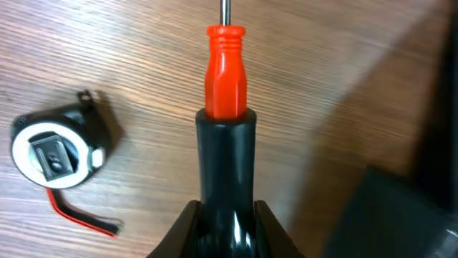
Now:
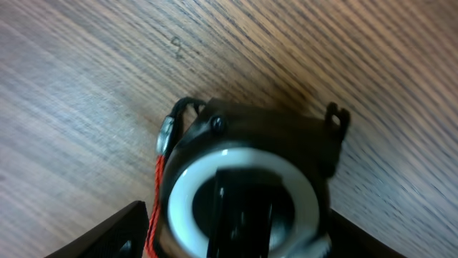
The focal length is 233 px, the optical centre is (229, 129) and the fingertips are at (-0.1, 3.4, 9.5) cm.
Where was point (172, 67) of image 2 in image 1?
[6, 106]
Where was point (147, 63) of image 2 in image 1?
out of view
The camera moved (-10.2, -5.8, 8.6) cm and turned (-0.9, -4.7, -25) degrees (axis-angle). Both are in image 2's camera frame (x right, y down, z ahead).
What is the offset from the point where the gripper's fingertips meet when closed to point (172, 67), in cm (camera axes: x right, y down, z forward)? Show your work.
Match in image 1: (6, 106)
Lens distortion: small
With the camera's turn undone = (6, 106) rotated by (0.9, 4.7, 25) degrees = (67, 22)
Disparity in x = 67 - 172 = -105 px
Pixels from centre = 67 - 229 = -162 px
Depth = (focal length * move right - pixels from centre * move ahead) / disparity = (233 * (-10.2) - (-162) * 8.6) / (-105) = (-2376.6 - (-1393.2)) / (-105) = -983.4 / (-105) = 9.4 cm
Right of the camera = (x - centre x) * depth / focal length = (172 - 229) * 9.4 / 233 = -2.3 cm
Down from the camera = (y - centre y) * depth / focal length = (67 - 129) * 9.4 / 233 = -2.5 cm
Offset = (right, down, depth) - fingertips = (-2.3, -2.5, 9.4) - (-0.1, 3.4, 9.5) = (-2.2, -5.9, -0.1) cm
Would the fingertips close on that exact spot? no
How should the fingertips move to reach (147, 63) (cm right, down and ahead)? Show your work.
Match in image 1: out of view, so can't triangulate
Estimated depth ~ 9.4 cm
Right of the camera = (x - centre x) * depth / focal length = (147 - 229) * 9.4 / 233 = -3.3 cm
Down from the camera = (y - centre y) * depth / focal length = (63 - 129) * 9.4 / 233 = -2.7 cm
Offset = (right, down, depth) - fingertips = (-3.3, -2.7, 9.4) - (-0.1, 3.4, 9.5) = (-3.2, -6.1, -0.1) cm
Would the fingertips close on that exact spot? no
